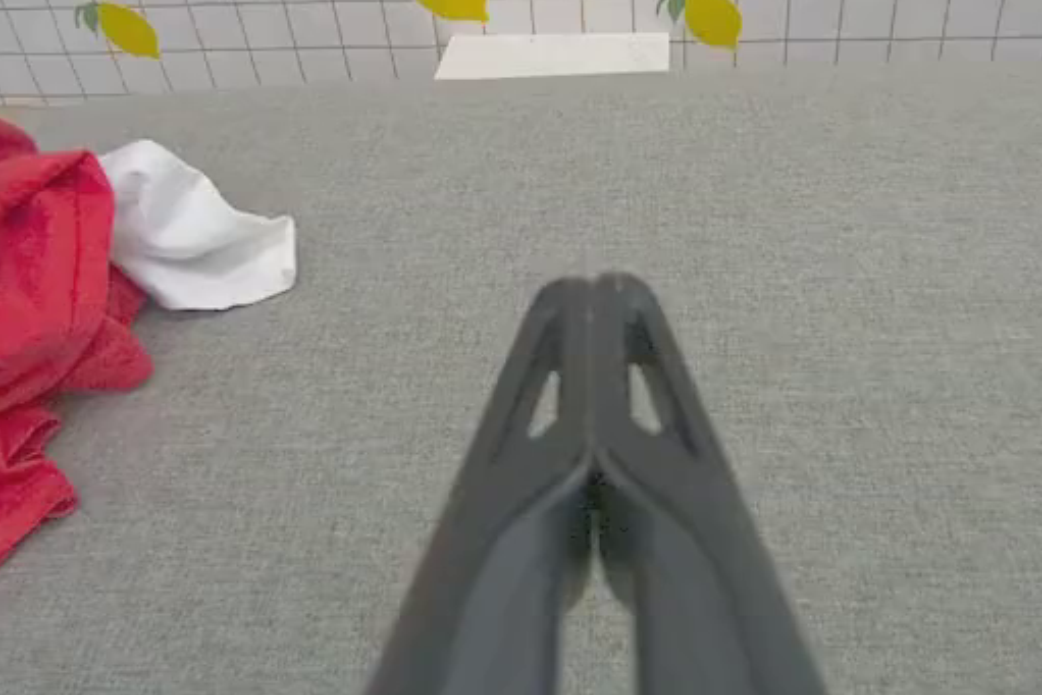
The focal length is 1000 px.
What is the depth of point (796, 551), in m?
0.24
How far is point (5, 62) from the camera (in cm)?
104.7
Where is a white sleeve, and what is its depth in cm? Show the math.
Pixel: (204, 255)
Endpoints: (114, 199), (280, 292)
Size in pixels = √((280 − 114)² + (292 − 199)²) = 190 px
Real size ≈ 5.9 cm
Depth = focal length × real size ÷ size in pixels = 1000 × 5.9 ÷ 190 = 31.1 cm
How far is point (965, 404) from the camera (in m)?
0.27
